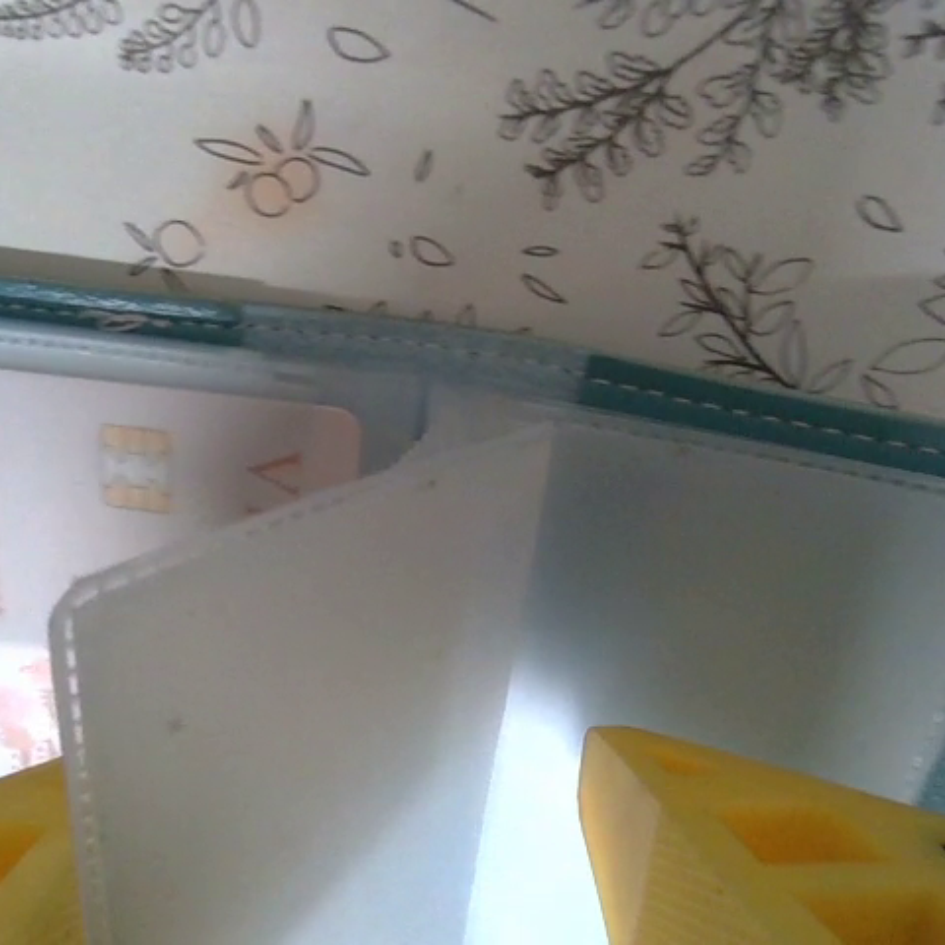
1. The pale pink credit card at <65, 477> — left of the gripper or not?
Yes.
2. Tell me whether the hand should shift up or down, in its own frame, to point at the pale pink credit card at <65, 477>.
Up.
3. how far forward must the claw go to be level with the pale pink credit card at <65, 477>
Roughly 25 millimetres.
